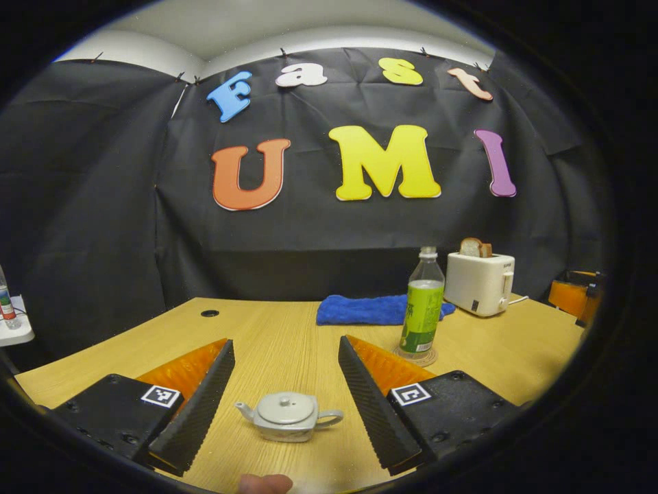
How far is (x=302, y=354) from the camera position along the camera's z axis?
35.4 cm

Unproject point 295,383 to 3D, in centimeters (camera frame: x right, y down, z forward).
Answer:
(-3.8, 22.6, 26.0)

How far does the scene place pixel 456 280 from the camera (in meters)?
0.519

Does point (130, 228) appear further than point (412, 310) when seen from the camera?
Yes

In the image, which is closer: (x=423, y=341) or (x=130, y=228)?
(x=423, y=341)

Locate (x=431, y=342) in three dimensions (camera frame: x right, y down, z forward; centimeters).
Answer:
(17.7, 17.1, 30.3)

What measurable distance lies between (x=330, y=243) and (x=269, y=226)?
20.4 centimetres

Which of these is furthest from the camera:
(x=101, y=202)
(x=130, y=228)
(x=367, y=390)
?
(x=130, y=228)

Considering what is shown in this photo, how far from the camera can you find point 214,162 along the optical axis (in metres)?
0.705

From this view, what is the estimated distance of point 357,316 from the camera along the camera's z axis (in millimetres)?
497

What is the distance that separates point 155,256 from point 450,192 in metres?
1.106

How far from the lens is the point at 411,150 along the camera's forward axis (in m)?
0.626

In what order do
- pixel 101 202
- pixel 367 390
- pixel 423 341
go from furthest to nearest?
pixel 101 202 > pixel 423 341 > pixel 367 390

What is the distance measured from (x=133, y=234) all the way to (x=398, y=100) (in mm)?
1171

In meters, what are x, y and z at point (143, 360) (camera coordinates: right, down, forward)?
(-0.311, 0.231, 0.229)

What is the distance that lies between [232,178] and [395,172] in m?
0.561

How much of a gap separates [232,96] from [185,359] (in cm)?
109.4

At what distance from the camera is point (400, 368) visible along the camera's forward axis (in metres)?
0.099

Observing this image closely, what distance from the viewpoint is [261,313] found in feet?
1.840

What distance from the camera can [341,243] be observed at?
0.649 m

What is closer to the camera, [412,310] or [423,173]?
[412,310]

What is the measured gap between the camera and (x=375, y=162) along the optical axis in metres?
0.644

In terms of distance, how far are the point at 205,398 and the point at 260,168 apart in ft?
2.530
